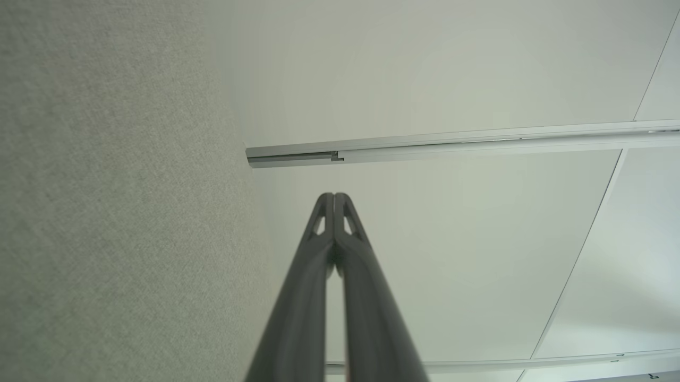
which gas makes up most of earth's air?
nitrogen
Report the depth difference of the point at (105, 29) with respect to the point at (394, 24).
-38.6 cm
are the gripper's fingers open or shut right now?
the gripper is closed, with its fingertips touching.
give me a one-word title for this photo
panels
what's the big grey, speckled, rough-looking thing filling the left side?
a plain textured surface
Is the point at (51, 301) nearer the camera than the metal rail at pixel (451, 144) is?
yes
